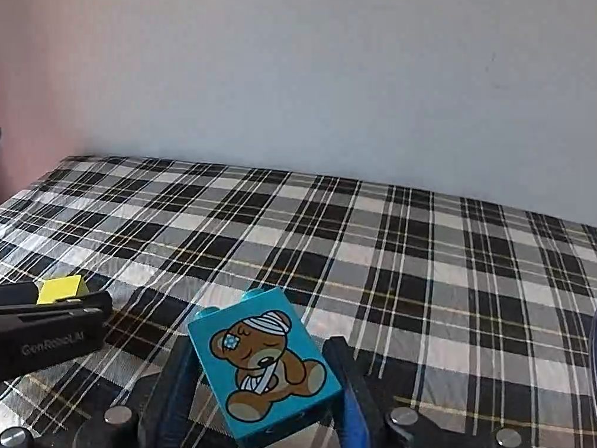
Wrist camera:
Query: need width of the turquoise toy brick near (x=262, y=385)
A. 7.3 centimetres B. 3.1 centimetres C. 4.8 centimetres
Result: B
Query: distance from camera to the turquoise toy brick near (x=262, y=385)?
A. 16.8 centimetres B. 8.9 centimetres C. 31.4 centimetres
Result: B
